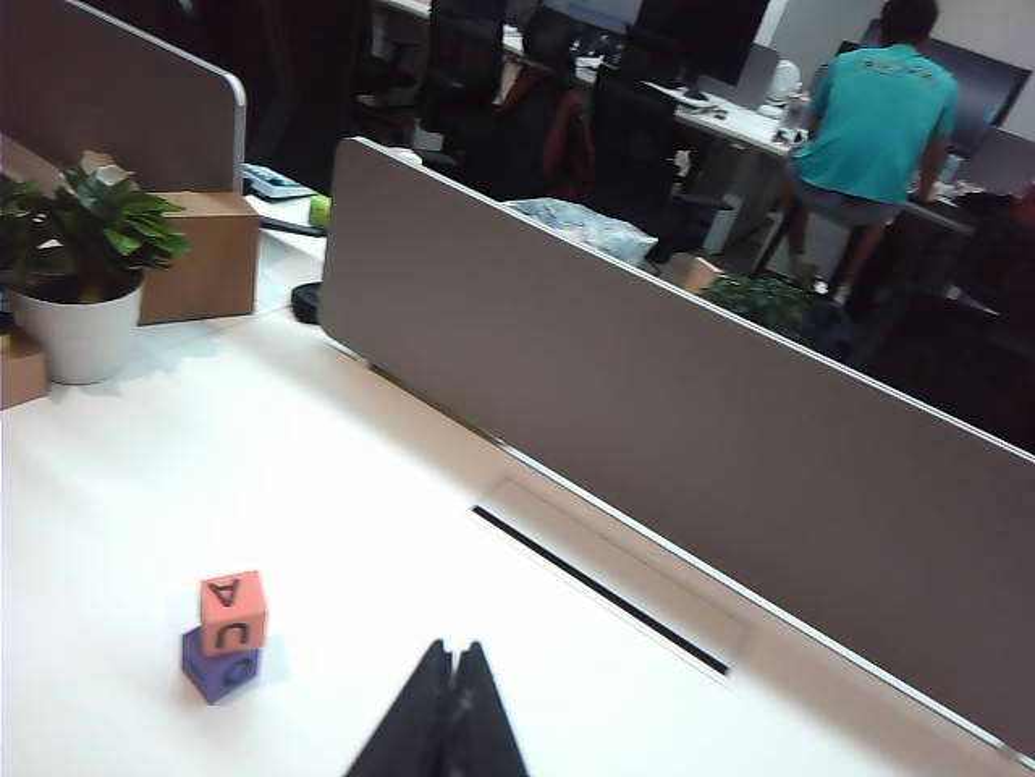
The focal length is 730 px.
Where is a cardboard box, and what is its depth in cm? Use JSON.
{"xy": [202, 258], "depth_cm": 109.8}
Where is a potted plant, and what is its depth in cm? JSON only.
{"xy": [81, 267], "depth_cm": 91.1}
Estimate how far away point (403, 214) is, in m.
1.007
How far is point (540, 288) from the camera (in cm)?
92.9
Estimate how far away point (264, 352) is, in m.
1.136
